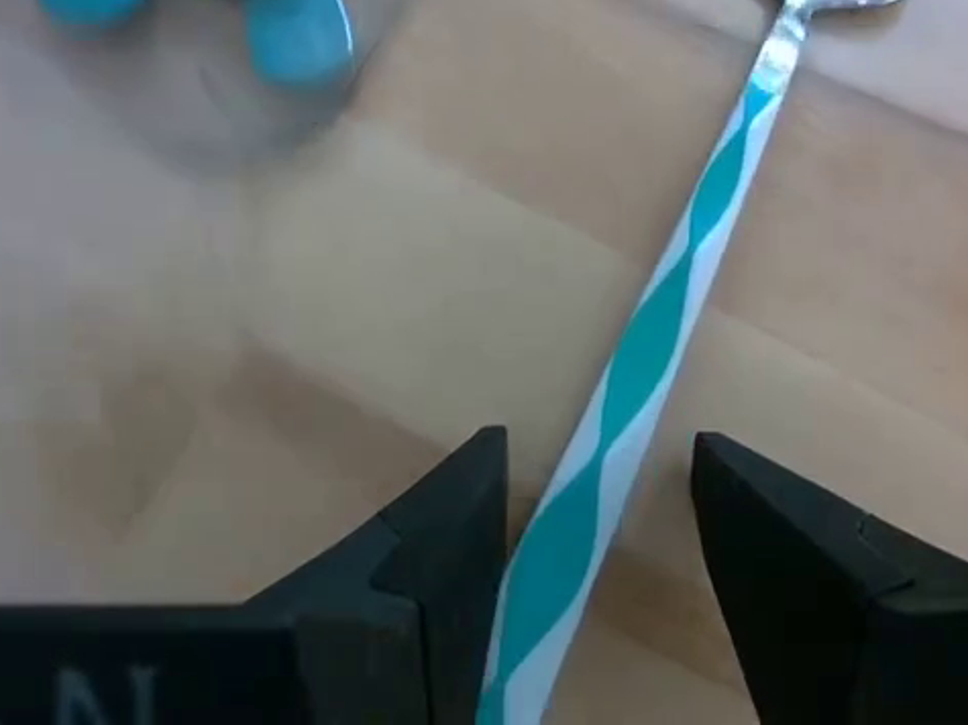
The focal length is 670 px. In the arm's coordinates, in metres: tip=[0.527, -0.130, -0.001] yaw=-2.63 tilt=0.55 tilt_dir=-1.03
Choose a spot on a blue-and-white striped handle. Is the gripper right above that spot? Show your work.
Blue-and-white striped handle: at (663, 341)
Where the gripper would land: (616, 465)
Offset right in the picture ~ 0.008 m
Offset up in the picture ~ 0.020 m
Picture right, in the arm's axes = (cos(yaw), sin(yaw)) = (cos(-2.63), sin(-2.63)) = (-0.872, -0.490)
Picture up, in the arm's axes = (-sin(yaw), cos(yaw)) = (0.490, -0.872)
Move = offset right * picture right + offset up * picture up = 0.008 * (-0.872, -0.490) + 0.020 * (0.490, -0.872) = (0.003, -0.021) m
New position = tip + move = (0.527, -0.130) + (0.003, -0.021) = (0.530, -0.151) m
Length of the move = sqrt(0.003**2 + (-0.021)**2) = 0.021 m
Lined up (within 0.02 m)? 0.021 >= 0.02, so no
